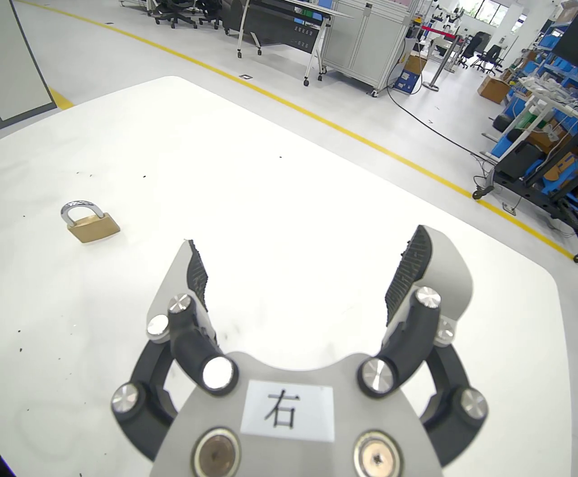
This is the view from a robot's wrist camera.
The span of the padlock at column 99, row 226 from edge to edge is 5 centimetres.
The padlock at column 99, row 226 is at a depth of 26 centimetres.
